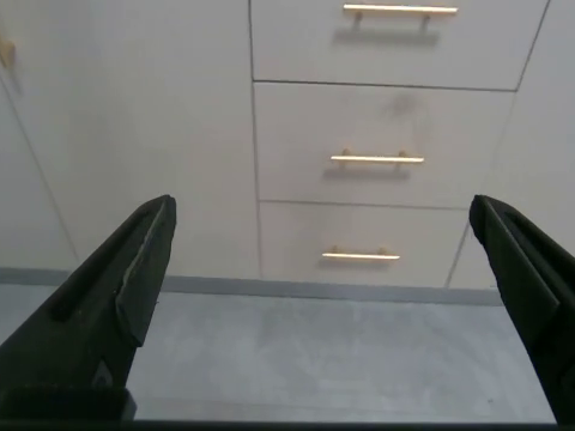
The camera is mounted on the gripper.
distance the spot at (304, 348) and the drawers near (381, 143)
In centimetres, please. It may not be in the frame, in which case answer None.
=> about 43.9 centimetres
